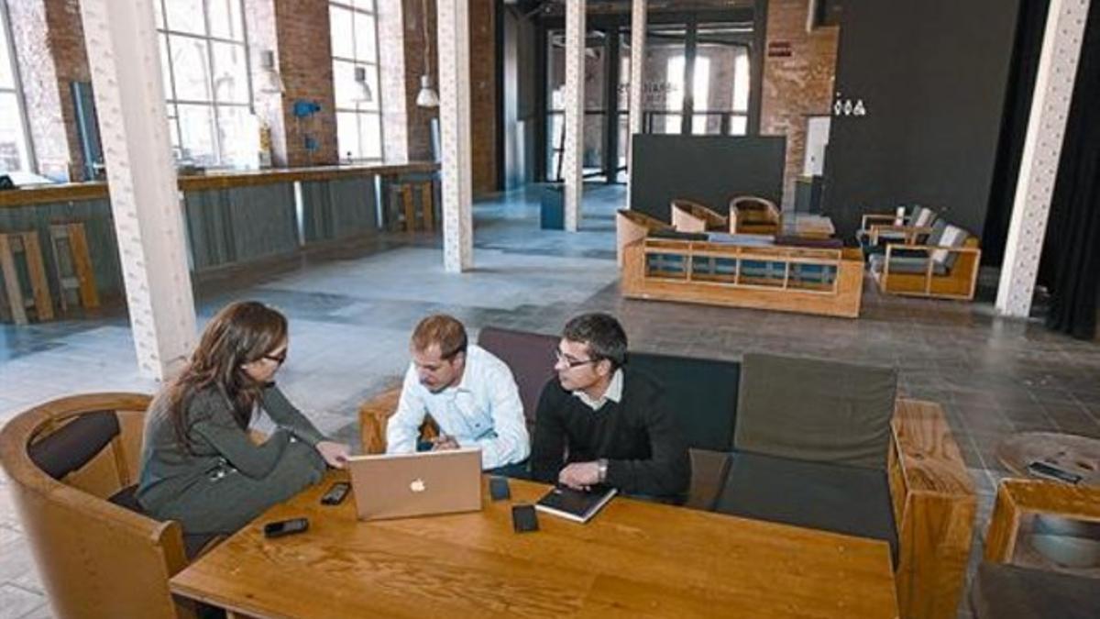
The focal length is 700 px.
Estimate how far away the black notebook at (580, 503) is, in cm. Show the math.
Edges: (534, 505), (606, 505)
Real span across the view: about 19.5 cm
Span in the image = 606 - 534 = 72 px
Depth = focal length * real span / span in the image = 700 * 19.5 / 72 = 189.6 cm
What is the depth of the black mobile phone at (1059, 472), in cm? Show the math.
Edges: (1028, 465), (1082, 480)
Real span across the view: about 25.7 cm
Span in the image = sqrt((1082 - 1028)^2 + (480 - 465)^2) = 56 px
Depth = focal length * real span / span in the image = 700 * 25.7 / 56 = 321.2 cm
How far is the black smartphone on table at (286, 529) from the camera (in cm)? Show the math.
Edges: (263, 531), (309, 523)
Real span across the view: about 12.0 cm
Span in the image = sqrt((309 - 263)^2 + (531 - 523)^2) = 47 px
Depth = focal length * real span / span in the image = 700 * 12.0 / 47 = 178.7 cm
